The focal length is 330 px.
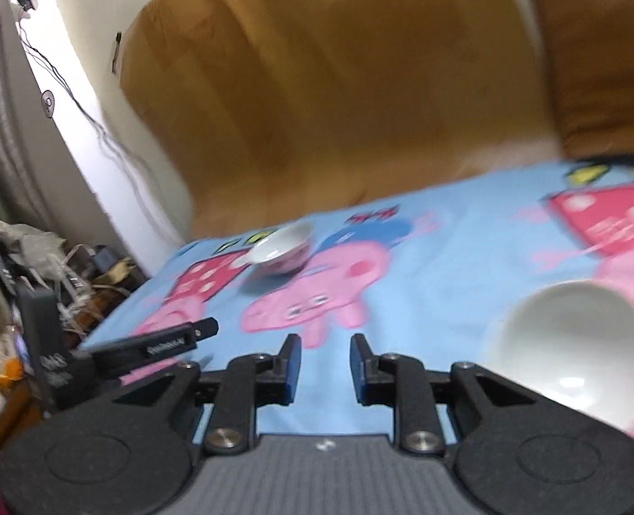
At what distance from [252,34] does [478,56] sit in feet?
1.21

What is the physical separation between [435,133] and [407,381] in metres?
0.48

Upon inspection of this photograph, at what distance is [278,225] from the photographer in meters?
0.64

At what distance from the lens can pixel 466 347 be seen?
0.21m

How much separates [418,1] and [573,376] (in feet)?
1.58

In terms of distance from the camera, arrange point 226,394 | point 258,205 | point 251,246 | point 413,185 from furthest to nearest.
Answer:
point 258,205 → point 251,246 → point 413,185 → point 226,394

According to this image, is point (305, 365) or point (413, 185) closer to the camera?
point (305, 365)

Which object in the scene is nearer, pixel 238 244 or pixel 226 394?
pixel 226 394

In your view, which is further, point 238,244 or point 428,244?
point 238,244

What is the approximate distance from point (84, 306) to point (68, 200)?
0.33m

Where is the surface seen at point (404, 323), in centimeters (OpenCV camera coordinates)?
(6.9, 5.1, 25.5)

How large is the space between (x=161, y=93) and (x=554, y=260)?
0.74 metres

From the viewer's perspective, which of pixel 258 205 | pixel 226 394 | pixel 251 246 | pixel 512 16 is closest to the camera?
pixel 226 394

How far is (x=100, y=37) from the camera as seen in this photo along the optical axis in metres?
0.58

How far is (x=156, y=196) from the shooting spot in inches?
32.67

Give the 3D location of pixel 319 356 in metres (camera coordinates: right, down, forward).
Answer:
(0.002, 0.081, 0.269)

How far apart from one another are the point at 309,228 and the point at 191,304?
21.8 centimetres

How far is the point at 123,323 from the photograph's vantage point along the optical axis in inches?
21.70

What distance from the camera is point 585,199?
0.855ft

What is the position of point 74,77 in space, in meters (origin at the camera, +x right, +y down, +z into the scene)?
(-0.661, -0.493, 0.638)

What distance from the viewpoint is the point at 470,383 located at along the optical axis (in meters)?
0.07

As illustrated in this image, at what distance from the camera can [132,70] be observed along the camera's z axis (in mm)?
589

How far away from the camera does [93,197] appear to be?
0.71 m
